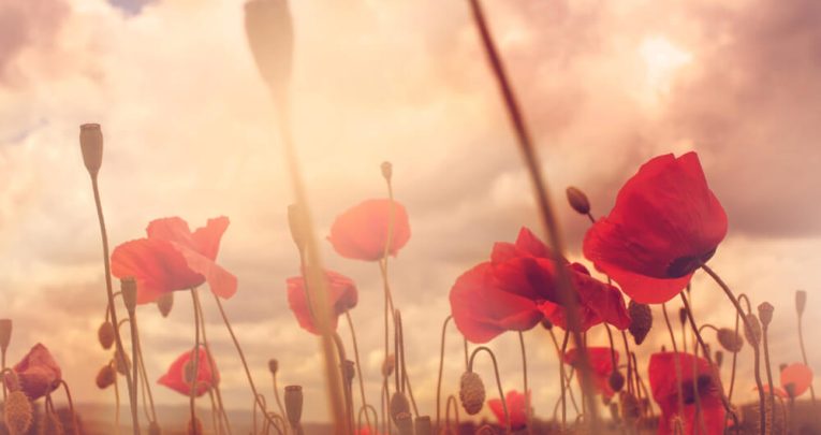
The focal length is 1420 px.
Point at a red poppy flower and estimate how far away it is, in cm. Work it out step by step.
Pixel: (658, 229)
Edge pixels: (621, 289), (700, 163)
Size in the image = sqrt((700 - 621)^2 + (289 - 163)^2) = 149 px
True size: about 5.6 cm
Distance from the camera = focal length * true size / size in the image = 1420 * 5.6 / 149 = 53.4 cm
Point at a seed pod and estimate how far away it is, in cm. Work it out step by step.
Pixel: (91, 147)
Edge pixels: (89, 124), (94, 176)
Size in the image = sqrt((94 - 89)^2 + (176 - 124)^2) = 52 px
True size: about 1.9 cm
Distance from the camera = focal length * true size / size in the image = 1420 * 1.9 / 52 = 51.9 cm
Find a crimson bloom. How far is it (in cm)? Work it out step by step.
Pixel: (527, 292)
Edge pixels: (452, 292), (621, 296)
Size in the image = sqrt((621 - 452)^2 + (296 - 292)^2) = 169 px
True size: about 7.1 cm
Distance from the camera = focal length * true size / size in the image = 1420 * 7.1 / 169 = 59.7 cm
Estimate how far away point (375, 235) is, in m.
0.76
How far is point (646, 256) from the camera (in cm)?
53.9
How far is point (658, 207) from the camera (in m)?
0.53
